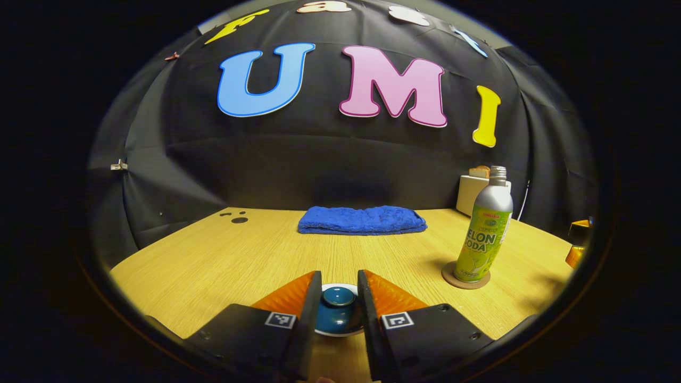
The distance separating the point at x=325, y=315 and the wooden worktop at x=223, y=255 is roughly 256 mm.
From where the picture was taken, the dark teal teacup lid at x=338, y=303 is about 109 mm away.
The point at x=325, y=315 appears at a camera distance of 98 mm.
